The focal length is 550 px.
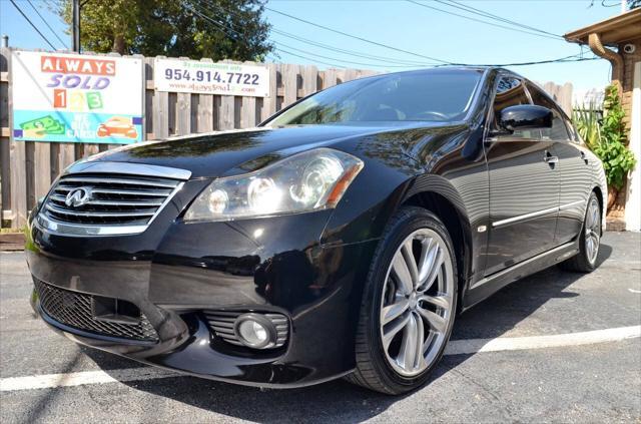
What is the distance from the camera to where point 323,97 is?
12.3 feet

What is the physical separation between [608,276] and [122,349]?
4294 millimetres

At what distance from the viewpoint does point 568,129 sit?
428cm

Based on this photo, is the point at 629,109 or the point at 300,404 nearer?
the point at 300,404

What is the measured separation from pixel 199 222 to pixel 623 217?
7.63 meters

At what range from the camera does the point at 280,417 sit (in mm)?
2104

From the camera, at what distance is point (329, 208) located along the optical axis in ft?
6.31

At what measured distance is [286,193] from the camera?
1.92 m

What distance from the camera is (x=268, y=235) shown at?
6.03 ft

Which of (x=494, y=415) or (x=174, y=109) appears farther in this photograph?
(x=174, y=109)

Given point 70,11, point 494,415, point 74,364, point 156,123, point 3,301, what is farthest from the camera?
point 70,11

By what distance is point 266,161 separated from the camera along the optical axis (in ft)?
6.63

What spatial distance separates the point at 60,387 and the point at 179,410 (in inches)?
24.0

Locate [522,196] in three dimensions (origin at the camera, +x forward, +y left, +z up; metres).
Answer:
(3.17, -1.17, 0.09)

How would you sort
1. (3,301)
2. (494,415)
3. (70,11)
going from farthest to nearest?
(70,11) → (3,301) → (494,415)

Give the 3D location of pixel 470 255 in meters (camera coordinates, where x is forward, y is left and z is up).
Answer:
(2.67, -0.73, -0.21)

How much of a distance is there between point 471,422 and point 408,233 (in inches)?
29.9

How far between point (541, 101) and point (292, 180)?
2820 millimetres

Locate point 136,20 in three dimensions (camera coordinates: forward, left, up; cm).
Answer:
(1992, 668, 695)

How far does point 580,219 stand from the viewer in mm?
4301

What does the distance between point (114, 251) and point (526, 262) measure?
2.47 metres

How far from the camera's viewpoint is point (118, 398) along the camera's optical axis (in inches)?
89.1

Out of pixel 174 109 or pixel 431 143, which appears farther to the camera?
pixel 174 109
